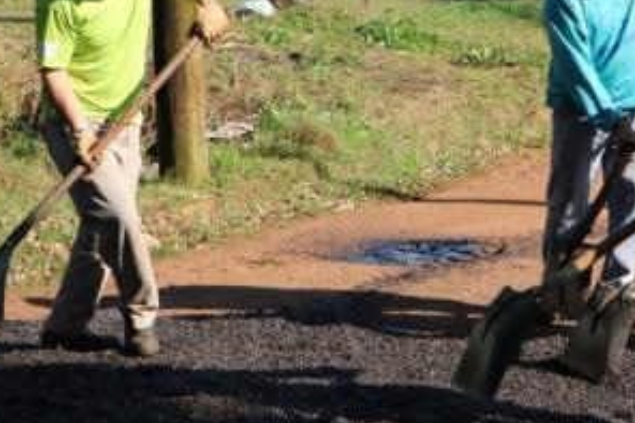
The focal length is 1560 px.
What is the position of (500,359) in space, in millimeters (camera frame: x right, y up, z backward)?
(588, -475, -4984)

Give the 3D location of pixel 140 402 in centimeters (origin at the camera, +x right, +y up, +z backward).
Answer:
(-58, -63, -518)

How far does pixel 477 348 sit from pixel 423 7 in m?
19.7

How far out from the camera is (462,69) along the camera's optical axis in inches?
627

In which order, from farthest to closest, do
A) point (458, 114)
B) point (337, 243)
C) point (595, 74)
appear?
point (458, 114)
point (337, 243)
point (595, 74)

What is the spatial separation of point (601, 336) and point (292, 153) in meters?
5.88

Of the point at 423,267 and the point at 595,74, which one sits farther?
the point at 423,267

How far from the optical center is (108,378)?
553cm

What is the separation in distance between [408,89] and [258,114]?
2606mm

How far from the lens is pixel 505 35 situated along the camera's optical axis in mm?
20180

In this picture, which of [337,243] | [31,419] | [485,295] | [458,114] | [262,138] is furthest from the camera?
[458,114]

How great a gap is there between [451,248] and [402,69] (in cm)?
685

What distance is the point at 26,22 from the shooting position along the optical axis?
1787cm

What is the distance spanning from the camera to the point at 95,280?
6.00 meters

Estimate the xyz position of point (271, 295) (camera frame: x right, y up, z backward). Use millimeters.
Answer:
(-216, -394, -7381)

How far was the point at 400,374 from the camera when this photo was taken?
567 cm

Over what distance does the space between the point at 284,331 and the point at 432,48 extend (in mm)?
11389

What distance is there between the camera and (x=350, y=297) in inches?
282

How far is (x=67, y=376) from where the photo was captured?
5553 millimetres

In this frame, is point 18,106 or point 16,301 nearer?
point 16,301

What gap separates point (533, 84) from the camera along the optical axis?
15.7 meters

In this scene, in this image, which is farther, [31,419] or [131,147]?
[131,147]

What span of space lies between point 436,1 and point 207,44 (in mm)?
22019
